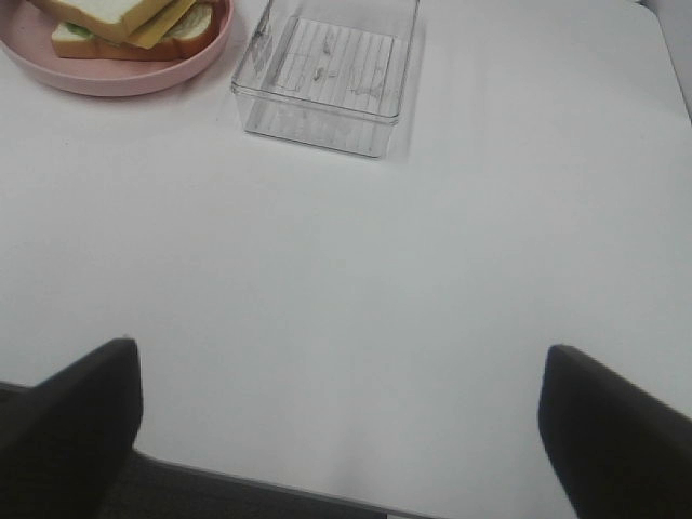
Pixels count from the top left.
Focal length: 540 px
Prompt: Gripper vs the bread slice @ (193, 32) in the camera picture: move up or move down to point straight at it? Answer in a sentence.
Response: Go up to aim at the bread slice @ (193, 32).

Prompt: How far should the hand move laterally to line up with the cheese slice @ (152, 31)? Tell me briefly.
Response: Should be 15.6cm to the left.

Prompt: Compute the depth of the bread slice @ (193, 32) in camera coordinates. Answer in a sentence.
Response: It's about 47.7cm away.

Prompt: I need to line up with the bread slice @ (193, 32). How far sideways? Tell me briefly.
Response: Probably 12.5cm to the left.

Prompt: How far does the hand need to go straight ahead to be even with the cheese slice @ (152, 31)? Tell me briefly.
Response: About 39.8cm along the axis.

